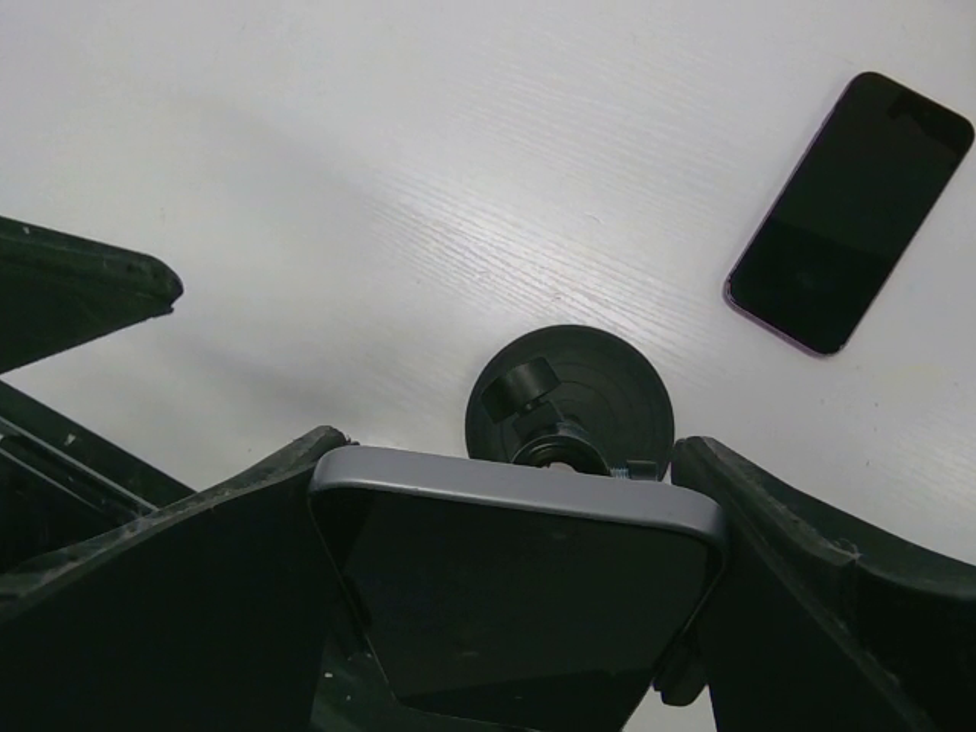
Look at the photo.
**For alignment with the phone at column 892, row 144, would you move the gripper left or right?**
Right, judging by the image.

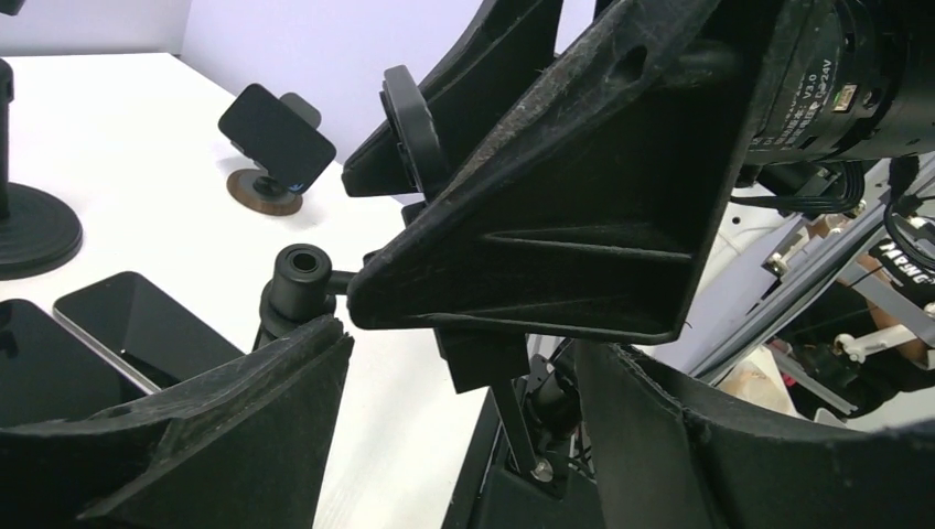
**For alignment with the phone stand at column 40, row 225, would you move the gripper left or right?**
Left, judging by the image.

